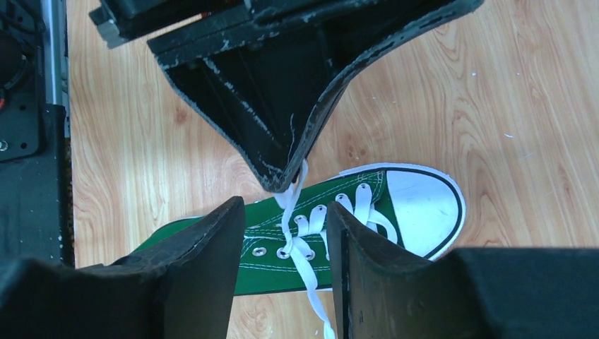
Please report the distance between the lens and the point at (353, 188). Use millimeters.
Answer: 228 millimeters.
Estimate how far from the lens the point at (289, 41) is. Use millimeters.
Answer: 94 millimeters.
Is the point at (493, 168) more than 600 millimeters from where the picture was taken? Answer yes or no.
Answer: No.
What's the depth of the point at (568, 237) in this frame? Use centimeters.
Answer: 24.9 centimeters.
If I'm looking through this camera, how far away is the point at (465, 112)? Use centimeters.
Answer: 27.4 centimeters.
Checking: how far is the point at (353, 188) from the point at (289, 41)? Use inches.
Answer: 6.0 inches.
